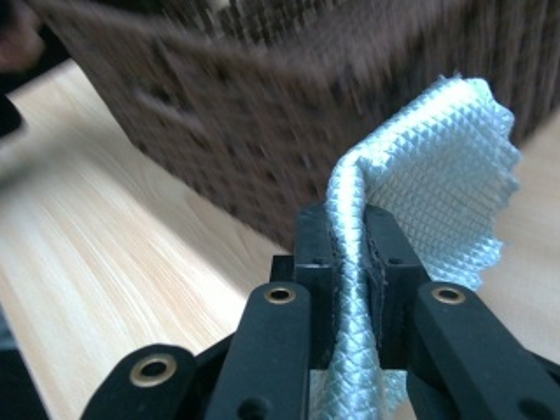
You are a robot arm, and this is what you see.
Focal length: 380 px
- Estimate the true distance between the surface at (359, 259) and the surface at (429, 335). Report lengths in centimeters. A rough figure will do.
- 3 centimeters
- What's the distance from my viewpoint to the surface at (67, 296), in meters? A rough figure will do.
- 0.24 meters
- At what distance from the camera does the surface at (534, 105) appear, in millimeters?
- 198 millimeters
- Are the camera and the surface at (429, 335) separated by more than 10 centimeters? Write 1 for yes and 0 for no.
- 0
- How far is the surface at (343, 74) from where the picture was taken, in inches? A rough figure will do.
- 4 inches
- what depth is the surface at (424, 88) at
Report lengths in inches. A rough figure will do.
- 4 inches
